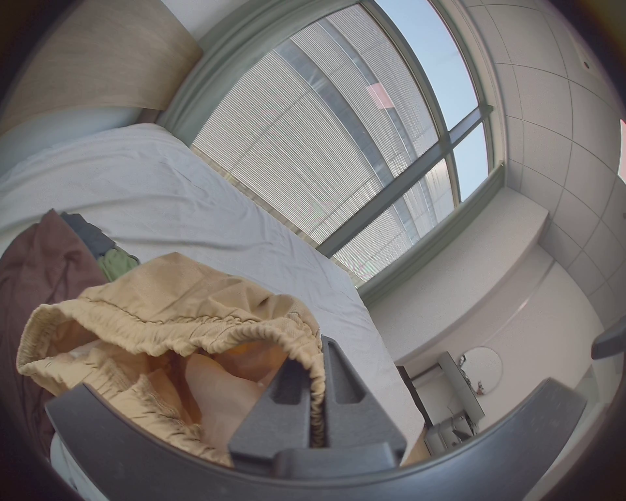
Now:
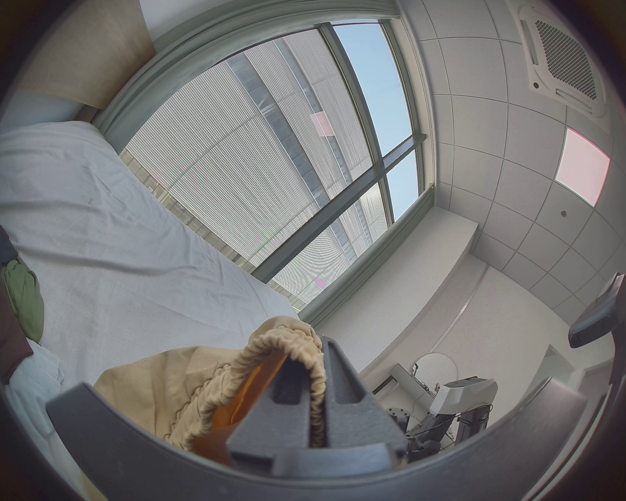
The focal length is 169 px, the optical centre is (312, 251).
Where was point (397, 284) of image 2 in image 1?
[460, 269]
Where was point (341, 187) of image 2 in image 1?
[404, 160]
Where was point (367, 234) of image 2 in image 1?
[431, 212]
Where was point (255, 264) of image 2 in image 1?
[316, 239]
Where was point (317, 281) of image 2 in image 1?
[376, 259]
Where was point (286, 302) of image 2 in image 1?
[346, 277]
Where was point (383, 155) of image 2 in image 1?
[449, 128]
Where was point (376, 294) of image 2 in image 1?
[437, 277]
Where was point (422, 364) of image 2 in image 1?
[470, 356]
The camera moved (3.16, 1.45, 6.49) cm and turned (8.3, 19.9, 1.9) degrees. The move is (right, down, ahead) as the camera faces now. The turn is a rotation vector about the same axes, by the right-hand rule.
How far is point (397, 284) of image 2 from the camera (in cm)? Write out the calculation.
Same point in image 1: (460, 269)
Lens distortion: too large to triangulate
Depth by eye: about 199.0 cm
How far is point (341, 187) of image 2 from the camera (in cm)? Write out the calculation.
Same point in image 1: (404, 160)
Lens distortion: too large to triangulate
Depth by eye: about 157.6 cm
